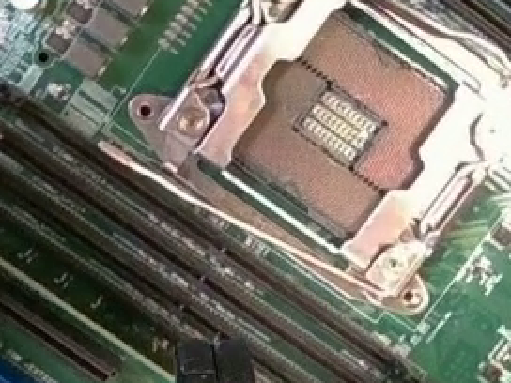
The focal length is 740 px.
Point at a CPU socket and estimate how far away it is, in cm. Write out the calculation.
Location: (337, 134)
Edge pixels: (274, 237), (431, 17)
Apparent size = √((431 - 274)² + (237 - 17)²) = 270 px
True size ≈ 7.4 cm
Distance = focal length × true size / apparent size = 740 × 7.4 / 270 = 20.3 cm
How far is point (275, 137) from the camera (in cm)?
20.7
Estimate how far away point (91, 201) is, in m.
0.207
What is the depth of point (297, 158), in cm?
20.7
